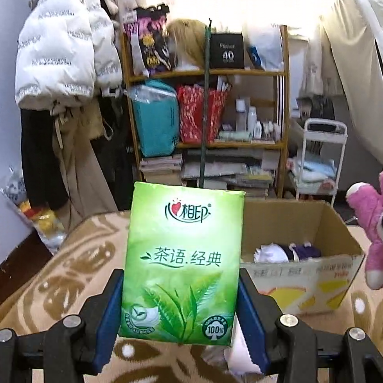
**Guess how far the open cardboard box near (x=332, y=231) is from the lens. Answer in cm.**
32.9 centimetres

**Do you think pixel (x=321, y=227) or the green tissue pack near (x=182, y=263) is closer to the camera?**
the green tissue pack near (x=182, y=263)

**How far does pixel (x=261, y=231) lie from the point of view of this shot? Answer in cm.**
38.5 centimetres

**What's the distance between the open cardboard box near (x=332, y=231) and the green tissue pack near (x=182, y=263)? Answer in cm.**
32.5 centimetres

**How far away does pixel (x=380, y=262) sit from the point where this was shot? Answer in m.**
0.147 metres

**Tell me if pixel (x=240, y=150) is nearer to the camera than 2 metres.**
yep

